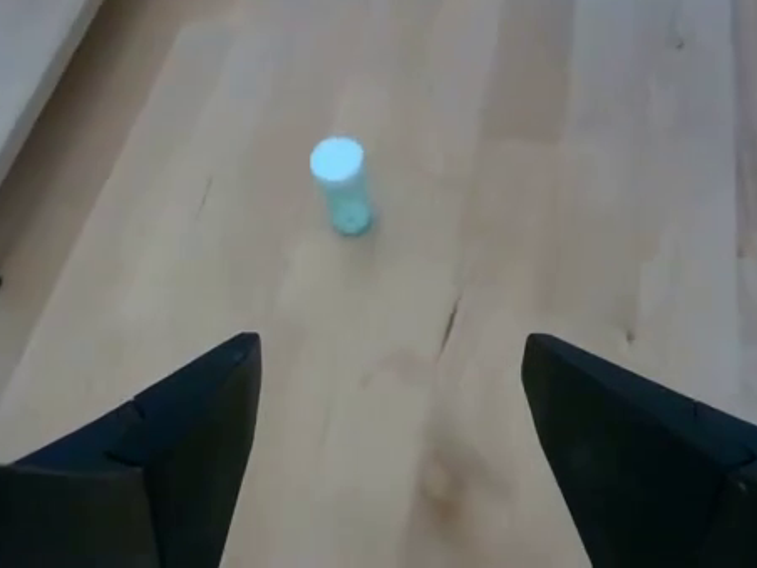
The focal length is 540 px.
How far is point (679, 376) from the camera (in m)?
0.26
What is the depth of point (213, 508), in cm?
8.2
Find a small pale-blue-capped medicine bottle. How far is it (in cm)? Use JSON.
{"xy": [339, 171], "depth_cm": 26.5}
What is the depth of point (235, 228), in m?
0.33
